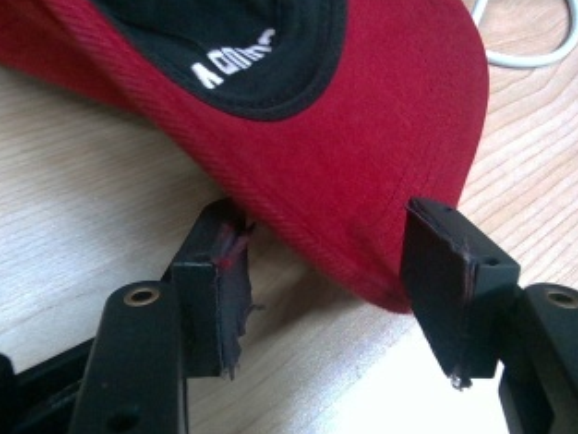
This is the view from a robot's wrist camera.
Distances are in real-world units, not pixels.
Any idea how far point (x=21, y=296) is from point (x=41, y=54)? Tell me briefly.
Looks like 7.6 centimeters.
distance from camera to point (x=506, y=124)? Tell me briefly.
About 19.7 centimeters.
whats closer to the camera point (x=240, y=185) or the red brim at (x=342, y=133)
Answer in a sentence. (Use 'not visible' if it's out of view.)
I'd say point (x=240, y=185).
